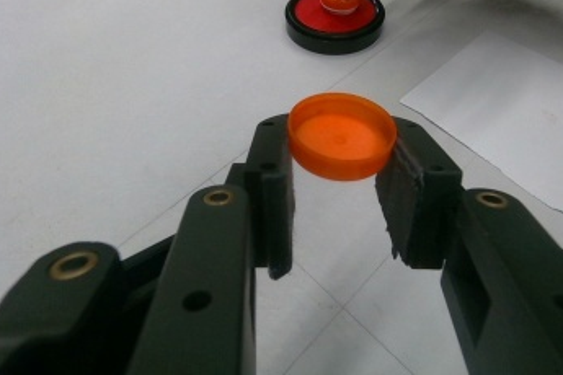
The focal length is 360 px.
1. What width must the gripper clear to close on the small orange cap?
about 3.1 cm
2. I'd like the distance from the camera to the small orange cap.
about 10.5 cm
